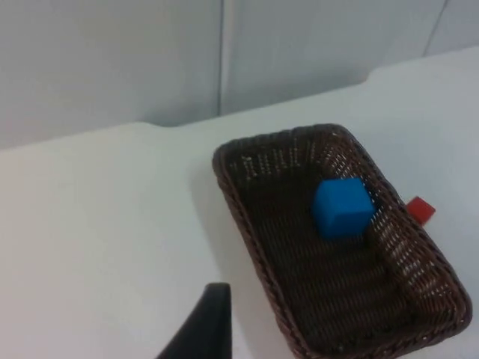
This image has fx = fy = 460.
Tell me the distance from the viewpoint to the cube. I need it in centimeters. 51.5
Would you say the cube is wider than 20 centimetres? No
